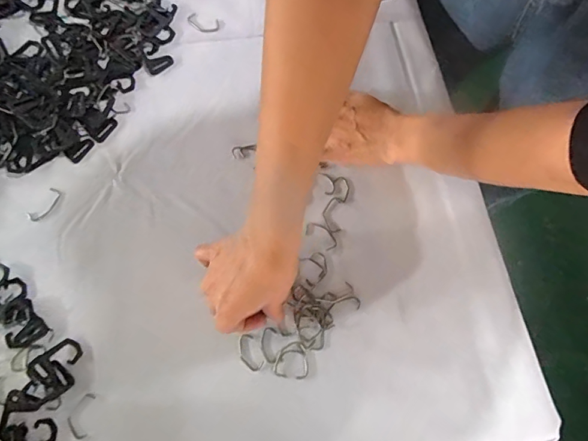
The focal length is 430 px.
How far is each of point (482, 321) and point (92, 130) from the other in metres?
0.446

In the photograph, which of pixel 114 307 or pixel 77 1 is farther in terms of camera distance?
pixel 77 1

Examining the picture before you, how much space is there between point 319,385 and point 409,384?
8.3 centimetres

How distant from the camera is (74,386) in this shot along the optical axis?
1.321 feet

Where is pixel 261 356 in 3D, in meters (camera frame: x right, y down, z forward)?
(-0.030, 0.128, 0.408)

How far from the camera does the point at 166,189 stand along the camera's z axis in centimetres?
45.8

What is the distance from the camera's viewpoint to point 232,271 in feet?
1.128

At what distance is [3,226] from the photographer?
44.5 cm

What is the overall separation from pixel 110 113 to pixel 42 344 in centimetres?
24.2

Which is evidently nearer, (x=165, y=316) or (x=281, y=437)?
(x=281, y=437)

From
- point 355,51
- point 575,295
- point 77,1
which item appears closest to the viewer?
point 355,51

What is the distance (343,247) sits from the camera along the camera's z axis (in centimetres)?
43.4

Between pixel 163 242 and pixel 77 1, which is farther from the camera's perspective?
pixel 77 1

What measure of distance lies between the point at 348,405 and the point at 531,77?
366 mm

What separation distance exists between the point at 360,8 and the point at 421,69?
0.230 m

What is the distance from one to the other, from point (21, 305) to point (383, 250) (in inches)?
13.81

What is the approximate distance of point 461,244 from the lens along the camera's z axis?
442 mm

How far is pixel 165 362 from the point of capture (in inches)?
16.09

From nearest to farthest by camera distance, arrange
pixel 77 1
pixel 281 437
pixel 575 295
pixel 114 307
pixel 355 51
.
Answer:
pixel 355 51, pixel 281 437, pixel 114 307, pixel 77 1, pixel 575 295

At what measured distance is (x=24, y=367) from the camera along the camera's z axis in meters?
0.407

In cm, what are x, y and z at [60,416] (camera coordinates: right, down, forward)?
(-20.7, 17.4, 39.6)

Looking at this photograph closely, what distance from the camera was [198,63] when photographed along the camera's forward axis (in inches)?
19.80

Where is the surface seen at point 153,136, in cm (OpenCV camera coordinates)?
(-15.1, -9.1, 47.5)
